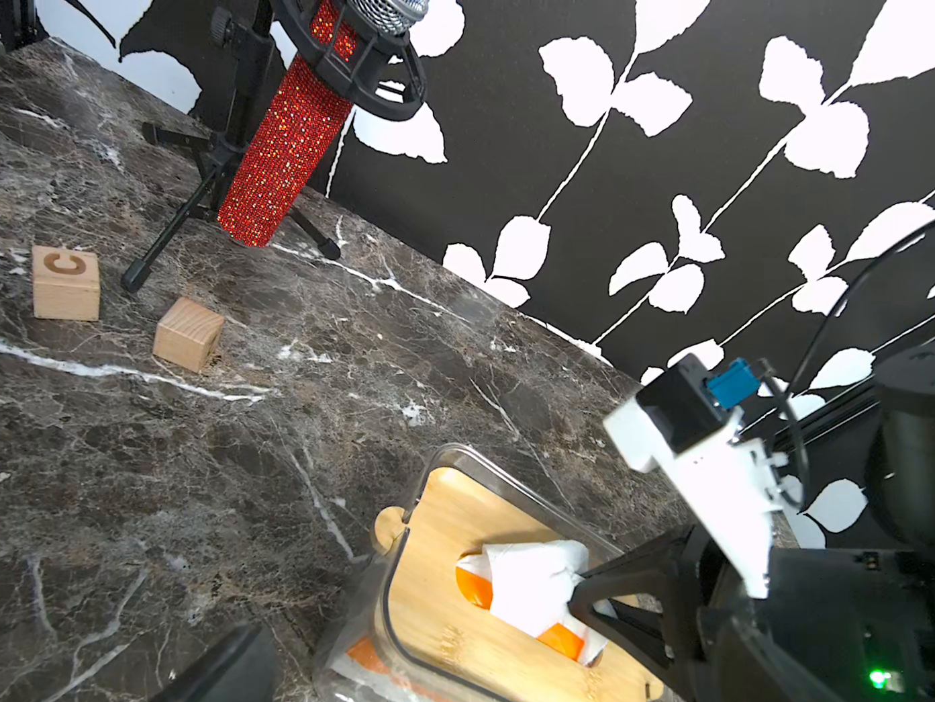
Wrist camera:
To center on the tissue box @ (427, 670), the arm must translate left.
For the jaws to point directly at the tissue box @ (427, 670), the camera frame direction is down.
